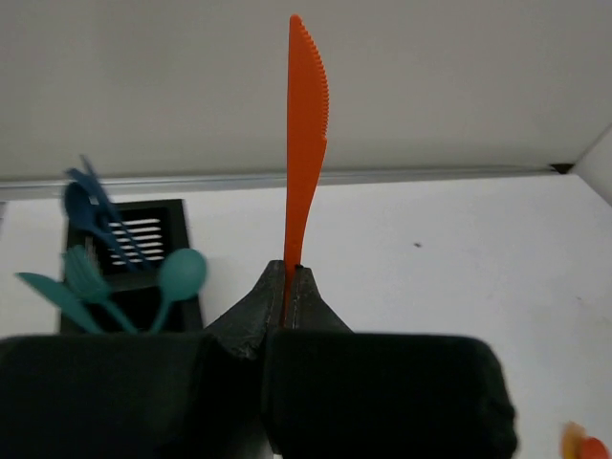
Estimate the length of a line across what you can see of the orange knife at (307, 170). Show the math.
Real size: about 1.2 cm
Edges: (286, 170), (320, 171)
Size in the image = sqrt((320 - 286)^2 + (171 - 170)^2) = 34 px
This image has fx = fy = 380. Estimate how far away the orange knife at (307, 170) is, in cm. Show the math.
Depth = focal length * real size / size in the image = 380 * 1.2 / 34 = 13.4 cm
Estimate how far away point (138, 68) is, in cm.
46.4
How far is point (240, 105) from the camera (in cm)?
54.3
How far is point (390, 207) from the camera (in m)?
0.65
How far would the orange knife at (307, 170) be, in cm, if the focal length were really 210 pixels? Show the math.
Depth = focal length * real size / size in the image = 210 * 1.2 / 34 = 7.4 cm
